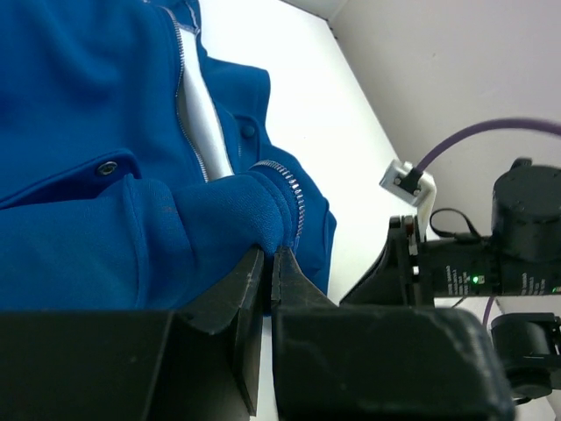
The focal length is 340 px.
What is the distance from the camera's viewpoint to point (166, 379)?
0.122 ft

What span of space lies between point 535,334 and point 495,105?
0.532 metres

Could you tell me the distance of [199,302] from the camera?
86 mm

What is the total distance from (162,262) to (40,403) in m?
0.116

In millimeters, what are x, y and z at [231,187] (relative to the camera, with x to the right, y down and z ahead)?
(-21, -11, 141)

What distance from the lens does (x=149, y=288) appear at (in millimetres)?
144

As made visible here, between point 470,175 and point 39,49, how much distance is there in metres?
0.810

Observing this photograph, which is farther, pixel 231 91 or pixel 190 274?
pixel 231 91

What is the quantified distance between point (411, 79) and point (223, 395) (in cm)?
92.5

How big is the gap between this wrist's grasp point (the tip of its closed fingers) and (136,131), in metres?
0.181

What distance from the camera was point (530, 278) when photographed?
0.272 m

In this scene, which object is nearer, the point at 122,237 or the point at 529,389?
the point at 122,237

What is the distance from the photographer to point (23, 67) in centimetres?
23.3

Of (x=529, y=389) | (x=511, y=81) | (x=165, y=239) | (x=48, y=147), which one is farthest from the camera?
(x=511, y=81)

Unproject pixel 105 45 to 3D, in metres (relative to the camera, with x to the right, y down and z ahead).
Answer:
(-0.140, -0.133, 0.270)

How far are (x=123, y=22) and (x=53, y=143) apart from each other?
125mm

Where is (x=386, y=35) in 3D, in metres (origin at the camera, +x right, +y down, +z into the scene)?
(0.270, -0.462, 0.885)

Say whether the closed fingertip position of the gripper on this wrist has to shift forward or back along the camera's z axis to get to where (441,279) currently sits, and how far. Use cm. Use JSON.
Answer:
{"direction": "forward", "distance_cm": 14.5}

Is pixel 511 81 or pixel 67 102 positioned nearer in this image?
pixel 67 102

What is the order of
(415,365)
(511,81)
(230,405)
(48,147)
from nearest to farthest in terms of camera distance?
(415,365) < (230,405) < (48,147) < (511,81)

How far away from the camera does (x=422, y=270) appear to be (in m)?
0.295

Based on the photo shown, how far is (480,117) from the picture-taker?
0.747 meters

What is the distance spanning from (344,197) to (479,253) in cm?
25.8

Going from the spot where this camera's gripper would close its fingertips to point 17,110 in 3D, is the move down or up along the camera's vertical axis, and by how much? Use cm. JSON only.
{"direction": "up", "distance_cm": 8.6}

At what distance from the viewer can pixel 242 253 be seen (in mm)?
139

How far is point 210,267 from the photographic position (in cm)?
14.3

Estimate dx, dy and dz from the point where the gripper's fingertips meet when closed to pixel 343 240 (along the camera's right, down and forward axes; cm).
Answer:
(9.0, 2.1, 32.4)
